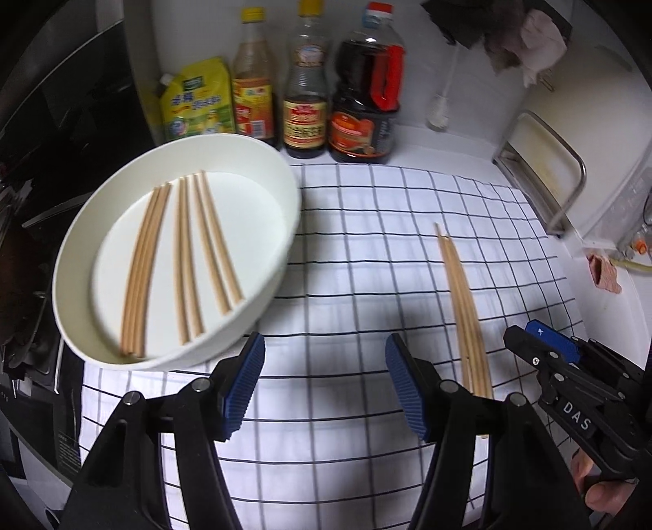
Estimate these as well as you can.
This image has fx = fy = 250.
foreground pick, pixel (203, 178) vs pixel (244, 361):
Pixel (244, 361).
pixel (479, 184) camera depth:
13.5 inches.
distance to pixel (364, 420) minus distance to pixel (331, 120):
-5.2 inches.
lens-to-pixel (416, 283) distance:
10.1 inches.
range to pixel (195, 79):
10.5 inches.
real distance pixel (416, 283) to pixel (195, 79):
17.4 inches.
